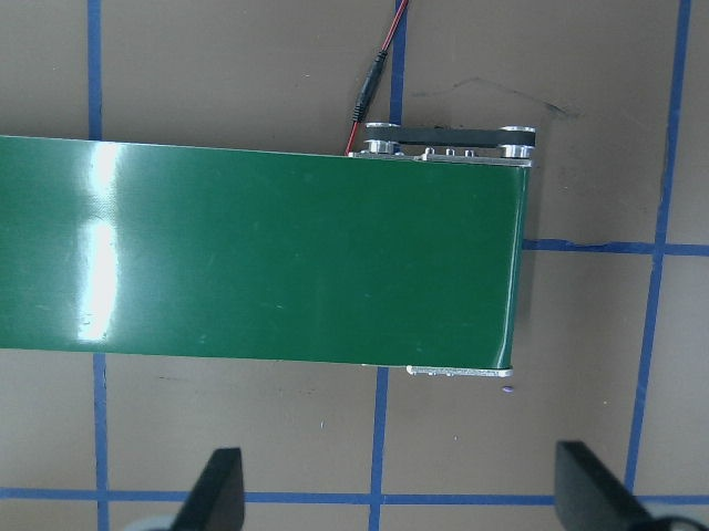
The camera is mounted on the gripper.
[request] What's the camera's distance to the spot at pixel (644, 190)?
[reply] Around 442 mm
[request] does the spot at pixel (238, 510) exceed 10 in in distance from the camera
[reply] No
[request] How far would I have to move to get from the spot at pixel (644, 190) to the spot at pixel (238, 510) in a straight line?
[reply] Around 432 mm
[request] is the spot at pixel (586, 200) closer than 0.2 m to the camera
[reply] No
